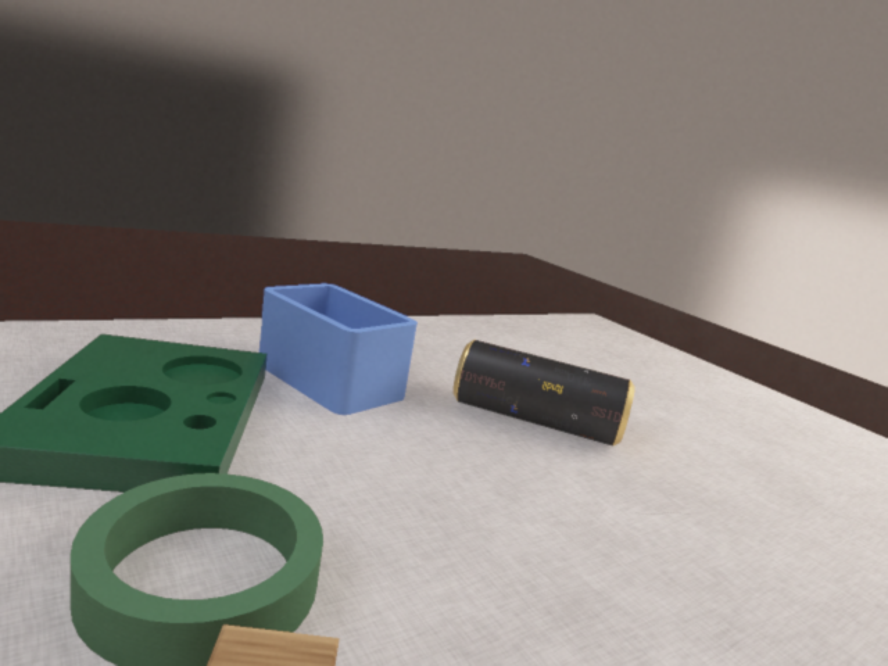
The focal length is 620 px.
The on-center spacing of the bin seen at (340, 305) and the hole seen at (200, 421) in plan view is 6.0 inches.
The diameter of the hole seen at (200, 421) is 0.7 inches.
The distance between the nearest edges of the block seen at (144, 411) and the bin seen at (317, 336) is 0.3 inches.
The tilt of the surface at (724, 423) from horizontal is 0°.
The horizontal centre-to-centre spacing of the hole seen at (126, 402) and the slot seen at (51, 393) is 1.7 inches.
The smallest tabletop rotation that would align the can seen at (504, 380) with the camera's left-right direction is 17°.
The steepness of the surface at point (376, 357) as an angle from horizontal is 90°.
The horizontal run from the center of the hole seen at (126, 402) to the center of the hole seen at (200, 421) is 1.9 inches.
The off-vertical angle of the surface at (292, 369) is 0°.
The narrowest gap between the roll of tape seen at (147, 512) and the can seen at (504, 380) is 7.9 inches.
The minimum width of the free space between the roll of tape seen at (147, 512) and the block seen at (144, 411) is 0.5 inches.
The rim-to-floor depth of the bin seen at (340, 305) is 2.3 inches.
